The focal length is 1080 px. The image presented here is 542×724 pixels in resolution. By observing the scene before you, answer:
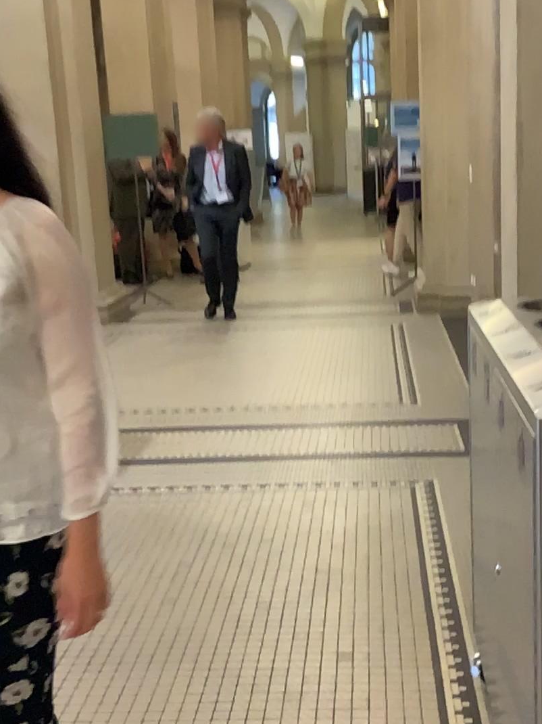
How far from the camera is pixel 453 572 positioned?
11.8 feet

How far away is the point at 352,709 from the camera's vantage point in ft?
8.99

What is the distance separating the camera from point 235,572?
3.72 metres

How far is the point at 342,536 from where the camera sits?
156 inches

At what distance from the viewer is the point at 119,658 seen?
10.2 feet

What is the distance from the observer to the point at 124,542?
13.5 ft

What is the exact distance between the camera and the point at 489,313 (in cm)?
277

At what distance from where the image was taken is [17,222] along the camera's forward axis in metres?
1.70

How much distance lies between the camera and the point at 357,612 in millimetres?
3323
